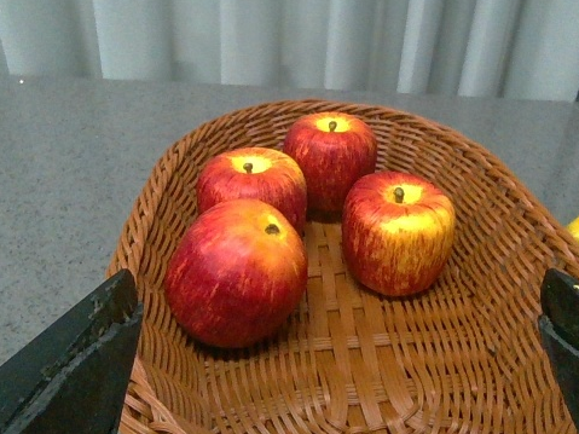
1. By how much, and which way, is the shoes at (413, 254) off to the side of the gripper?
The camera can't see the shoes from here.
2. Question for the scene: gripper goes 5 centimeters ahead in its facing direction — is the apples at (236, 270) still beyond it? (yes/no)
yes
